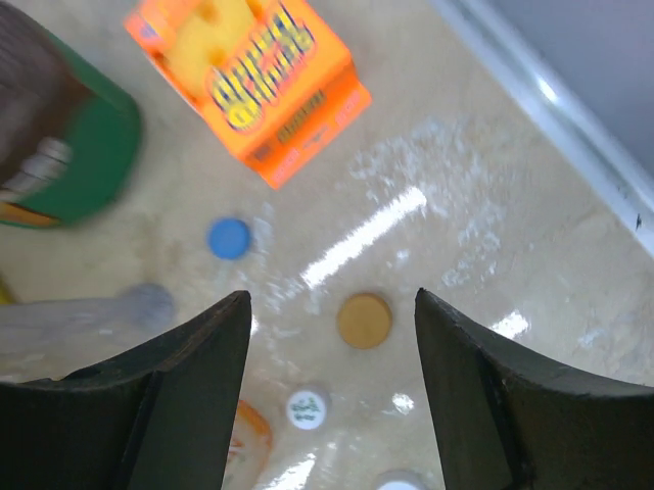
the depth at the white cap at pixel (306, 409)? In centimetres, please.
about 29.2 cm
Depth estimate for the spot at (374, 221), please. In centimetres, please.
about 29.8 cm
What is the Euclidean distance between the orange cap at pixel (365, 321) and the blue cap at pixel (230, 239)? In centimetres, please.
about 11.7 cm
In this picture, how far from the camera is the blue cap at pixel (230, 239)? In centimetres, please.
about 30.3 cm
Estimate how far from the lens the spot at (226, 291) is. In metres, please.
about 0.315 m
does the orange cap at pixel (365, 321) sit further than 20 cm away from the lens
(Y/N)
Y
